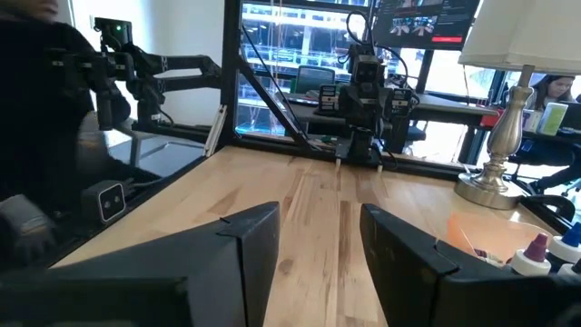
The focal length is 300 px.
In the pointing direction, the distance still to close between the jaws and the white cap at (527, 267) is 124 millimeters.
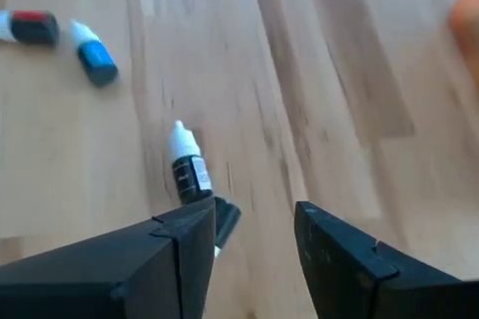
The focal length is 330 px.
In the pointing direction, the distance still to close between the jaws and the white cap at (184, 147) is 79 millimeters.
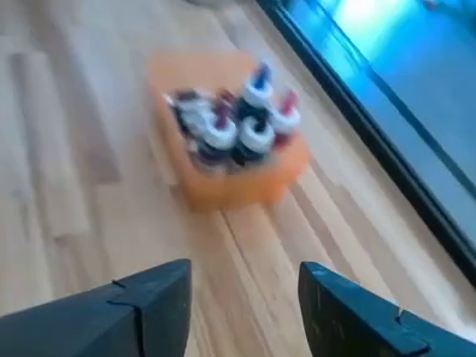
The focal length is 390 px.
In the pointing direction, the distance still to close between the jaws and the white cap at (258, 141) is 252 millimeters.
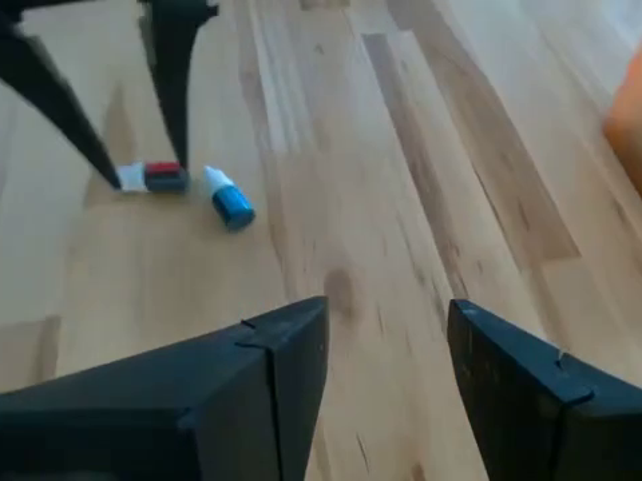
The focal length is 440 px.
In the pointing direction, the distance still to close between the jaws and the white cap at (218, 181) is 168 millimeters.
